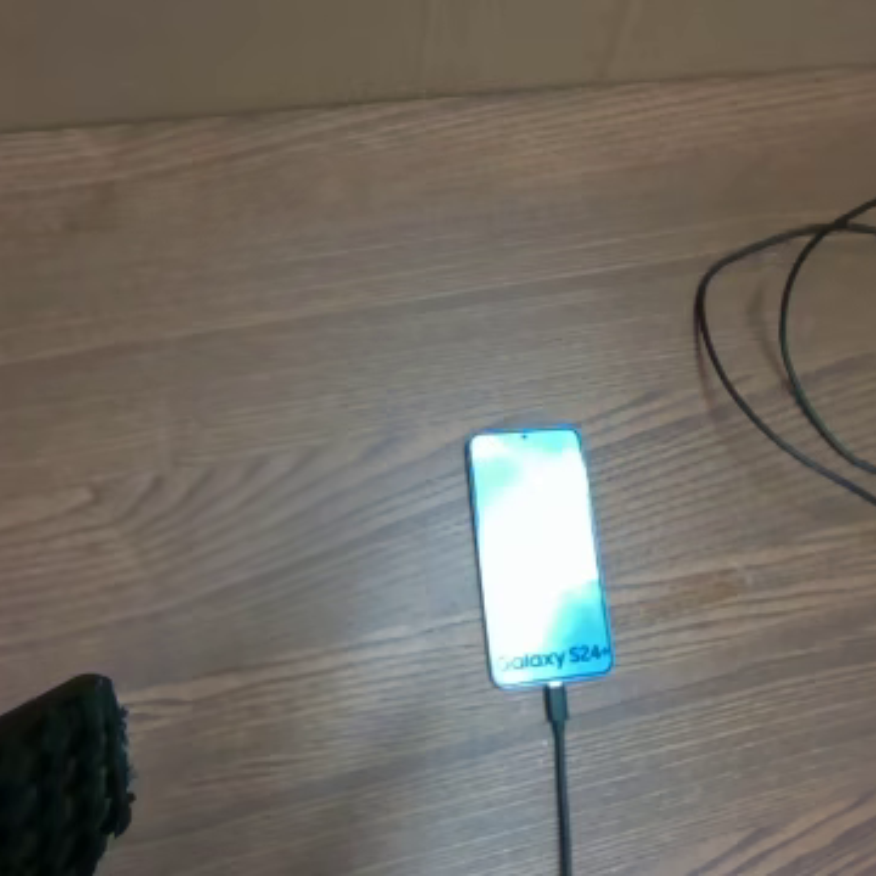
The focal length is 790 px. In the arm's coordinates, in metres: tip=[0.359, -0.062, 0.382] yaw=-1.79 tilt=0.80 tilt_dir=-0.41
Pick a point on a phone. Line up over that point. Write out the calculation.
Phone: pixel (534, 519)
Going straight down, the gripper lands at: (377, 707)
Gap right in the image ~ 0.091 m
Gap up in the image ~ 0.113 m
Image right, in the arm's axes = (cos(yaw), sin(yaw)) = (cos(-1.79), sin(-1.79)) = (-0.217, -0.976)
Image up, in the arm's axes = (-sin(yaw), cos(yaw)) = (0.976, -0.217)
Move = gap right * image right + gap up * image up = 0.091 * (-0.217, -0.976) + 0.113 * (0.976, -0.217) = (0.091, -0.113) m
New position = tip + move = (0.359, -0.062) + (0.091, -0.113) = (0.450, -0.175) m
Distance to move = sqrt(0.091**2 + (-0.113)**2) = 0.145 m
Lined up to begin with (within 0.02 m)? 0.145 >= 0.02, so no
